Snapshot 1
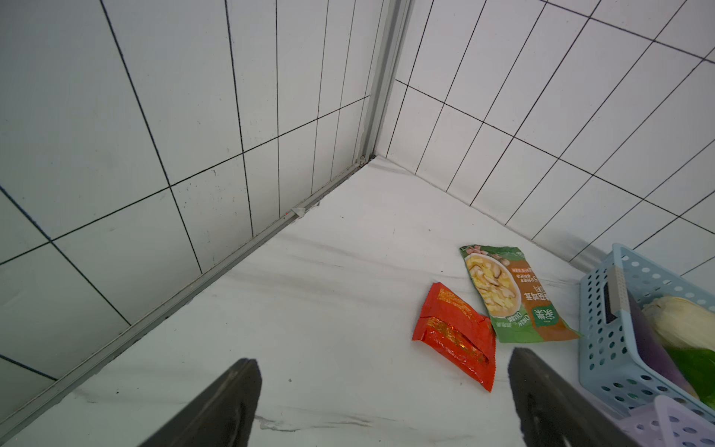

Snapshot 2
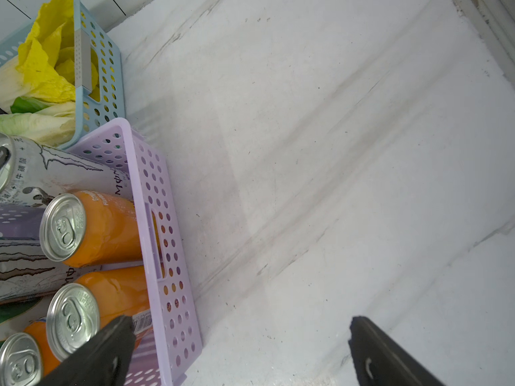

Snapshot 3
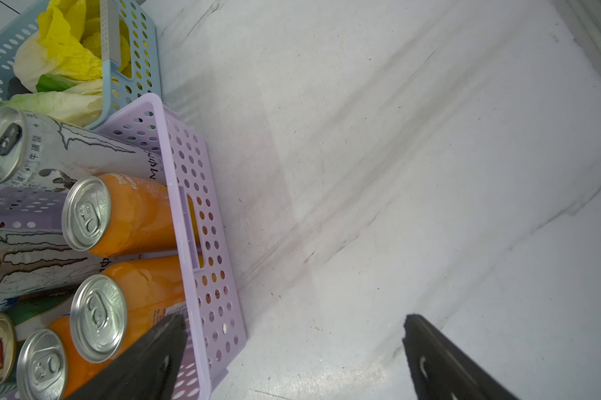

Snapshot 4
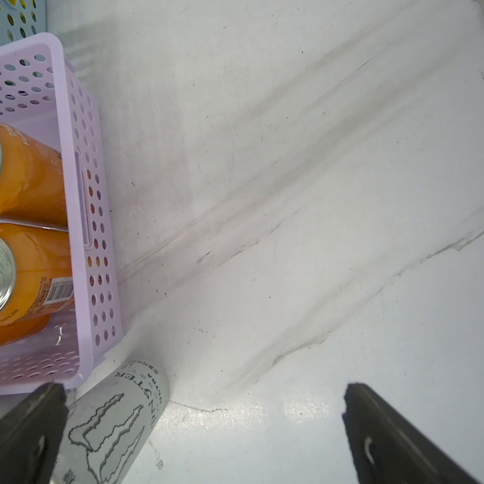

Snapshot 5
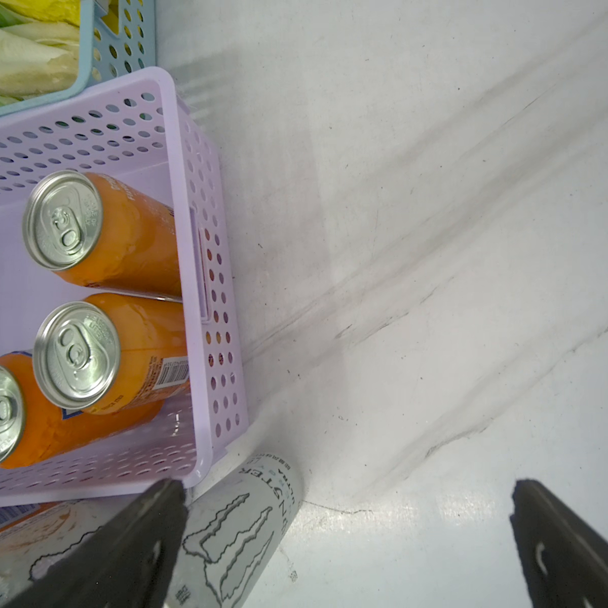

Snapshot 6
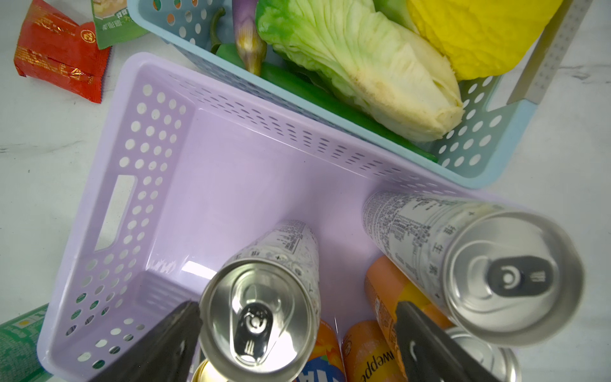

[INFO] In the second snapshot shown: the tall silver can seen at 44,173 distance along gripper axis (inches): 4.7
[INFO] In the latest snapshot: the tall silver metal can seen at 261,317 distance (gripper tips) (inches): 0.7
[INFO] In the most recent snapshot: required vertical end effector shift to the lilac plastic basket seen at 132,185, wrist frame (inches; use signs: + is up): +0.1
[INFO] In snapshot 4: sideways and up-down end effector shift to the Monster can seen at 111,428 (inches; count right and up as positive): (-2.3, -3.6)
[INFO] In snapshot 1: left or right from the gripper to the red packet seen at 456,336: right
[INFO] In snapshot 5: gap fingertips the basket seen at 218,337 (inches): 7.0
